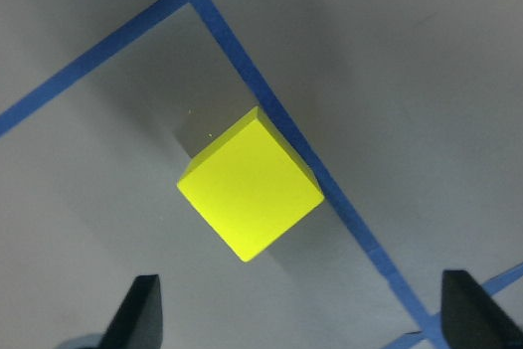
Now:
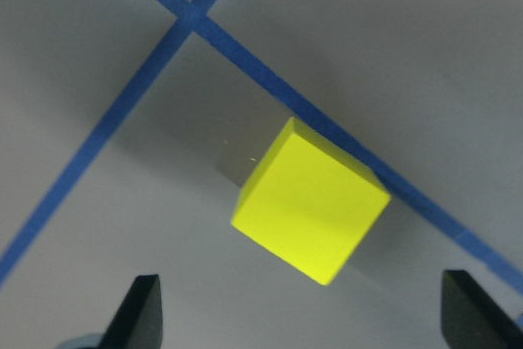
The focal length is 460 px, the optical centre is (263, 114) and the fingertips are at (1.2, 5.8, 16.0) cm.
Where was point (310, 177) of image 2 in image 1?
[259, 162]
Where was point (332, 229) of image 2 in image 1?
[264, 213]
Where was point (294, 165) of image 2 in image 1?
[248, 149]
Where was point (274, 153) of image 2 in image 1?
[232, 134]
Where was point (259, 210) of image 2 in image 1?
[203, 180]
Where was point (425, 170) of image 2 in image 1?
[359, 185]
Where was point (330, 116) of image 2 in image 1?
[291, 115]
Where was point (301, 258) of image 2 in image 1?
[231, 232]
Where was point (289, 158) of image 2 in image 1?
[245, 141]
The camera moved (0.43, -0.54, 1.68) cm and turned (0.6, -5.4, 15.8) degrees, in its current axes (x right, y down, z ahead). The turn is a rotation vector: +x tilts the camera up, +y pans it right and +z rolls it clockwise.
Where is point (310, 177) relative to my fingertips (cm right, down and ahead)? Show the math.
In image 1: (259, 162)
Lens distortion: small
Corrected for the turn = (259, 162) rotated by (-0.6, 5.4, -15.8) degrees = (316, 160)
Parallax in y = 160 - 177 = -17 px
Pixels from centre = 160 - 114 = 46 px
Depth = (focal length * move down - pixels from centre * move ahead) / parallax = (460 * (-0.54) - 46 * 1.68) / (-17) = (-248.4 - 77.28) / (-17) = -325.68 / (-17) = 19.2 cm
Right of the camera = (x - centre x) * depth / focal length = (310 - 263) * 19.2 / 460 = 2.0 cm
Down from the camera = (y - centre y) * depth / focal length = (177 - 114) * 19.2 / 460 = 2.6 cm
Offset = (right, down, depth) - fingertips = (2.0, 2.6, 19.2) - (1.2, 5.8, 16.0) = (0.8, -3.2, 3.2) cm
If I closed now, would that point be between the fingertips? no
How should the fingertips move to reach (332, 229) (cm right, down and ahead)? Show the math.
In image 1: (264, 213)
Lens distortion: small
Corrected for the turn = (264, 213) rotated by (-0.6, 5.4, -15.8) degrees = (335, 209)
Parallax in y = 209 - 229 = -20 px
Pixels from centre = 209 - 114 = 95 px
Depth = (focal length * move down - pixels from centre * move ahead) / parallax = (460 * (-0.54) - 95 * 1.68) / (-20) = (-248.4 - 159.6) / (-20) = -408 / (-20) = 20.4 cm
Right of the camera = (x - centre x) * depth / focal length = (332 - 263) * 20.4 / 460 = 3.1 cm
Down from the camera = (y - centre y) * depth / focal length = (229 - 114) * 20.4 / 460 = 5.1 cm
Offset = (right, down, depth) - fingertips = (3.1, 5.1, 20.4) - (1.2, 5.8, 16.0) = (1.9, -0.7, 4.4) cm
If I closed now, would that point be between the fingertips? no
